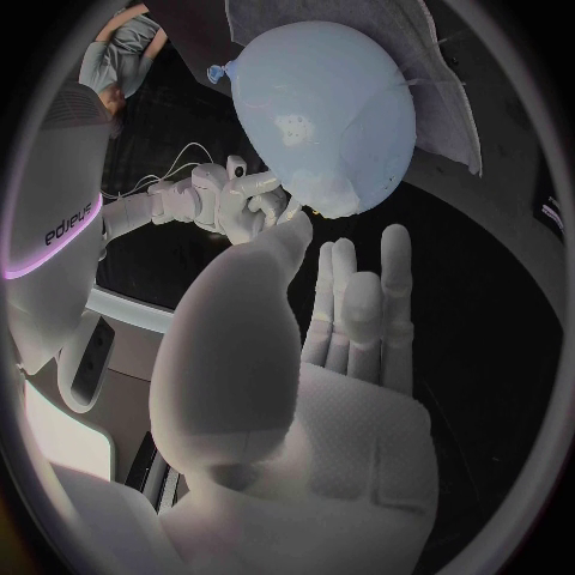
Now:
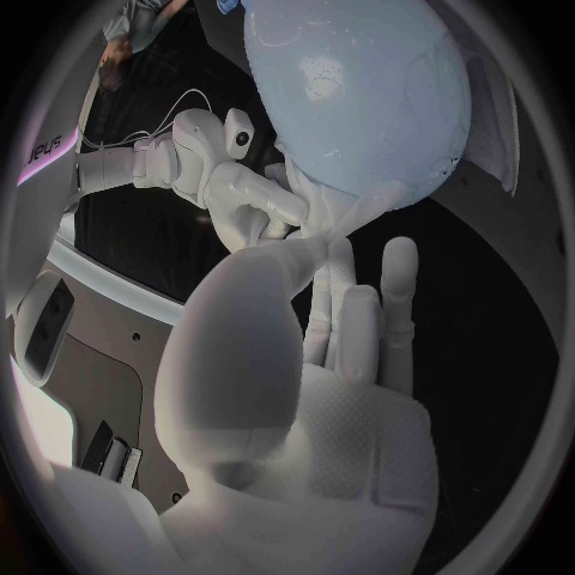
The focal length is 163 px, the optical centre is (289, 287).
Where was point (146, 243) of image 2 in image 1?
[166, 269]
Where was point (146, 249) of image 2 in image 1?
[166, 275]
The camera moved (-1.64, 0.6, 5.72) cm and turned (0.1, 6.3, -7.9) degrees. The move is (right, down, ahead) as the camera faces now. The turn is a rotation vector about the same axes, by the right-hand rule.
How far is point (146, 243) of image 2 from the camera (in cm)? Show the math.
Match in image 1: (166, 269)
Lens distortion: too large to triangulate
Estimated depth ≈ 100.2 cm
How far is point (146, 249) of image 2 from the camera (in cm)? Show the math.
Match in image 1: (166, 275)
Lens distortion: too large to triangulate
Estimated depth ≈ 102.7 cm
